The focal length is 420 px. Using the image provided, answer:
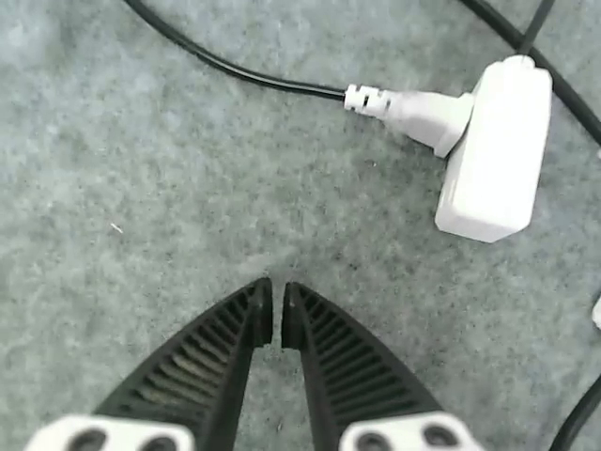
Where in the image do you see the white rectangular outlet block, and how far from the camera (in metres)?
(494, 150), 0.120 metres

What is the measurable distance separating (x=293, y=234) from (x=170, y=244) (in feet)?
0.13

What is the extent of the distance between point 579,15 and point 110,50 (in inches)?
6.70

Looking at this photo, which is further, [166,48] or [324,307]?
[166,48]

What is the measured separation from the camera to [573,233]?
0.15 metres

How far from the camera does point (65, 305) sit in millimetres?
130

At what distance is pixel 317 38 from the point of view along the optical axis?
0.15 meters

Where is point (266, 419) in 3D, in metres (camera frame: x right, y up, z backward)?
(-0.014, -0.061, -0.133)

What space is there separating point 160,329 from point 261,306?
0.135ft

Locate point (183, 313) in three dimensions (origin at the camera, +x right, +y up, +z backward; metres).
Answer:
(-0.040, -0.028, -0.134)

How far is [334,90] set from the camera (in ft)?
0.48

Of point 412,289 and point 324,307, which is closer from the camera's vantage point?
point 324,307

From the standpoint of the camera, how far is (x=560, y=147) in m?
0.15

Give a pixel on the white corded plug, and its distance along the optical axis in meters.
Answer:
[413, 108], 0.130 meters

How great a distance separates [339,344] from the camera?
0.10 m

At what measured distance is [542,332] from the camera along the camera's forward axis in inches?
5.80

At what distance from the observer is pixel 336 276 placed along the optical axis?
0.14 metres

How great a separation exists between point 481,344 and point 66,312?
134mm
